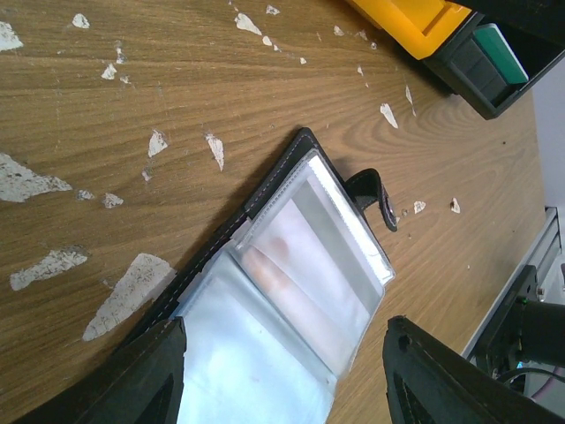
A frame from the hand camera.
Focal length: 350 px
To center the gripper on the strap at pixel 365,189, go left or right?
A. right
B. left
A
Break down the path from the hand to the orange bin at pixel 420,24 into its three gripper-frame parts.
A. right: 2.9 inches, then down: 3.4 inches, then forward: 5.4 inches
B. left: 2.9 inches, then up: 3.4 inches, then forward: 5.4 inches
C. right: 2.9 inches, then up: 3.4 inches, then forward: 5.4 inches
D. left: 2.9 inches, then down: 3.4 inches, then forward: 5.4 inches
C
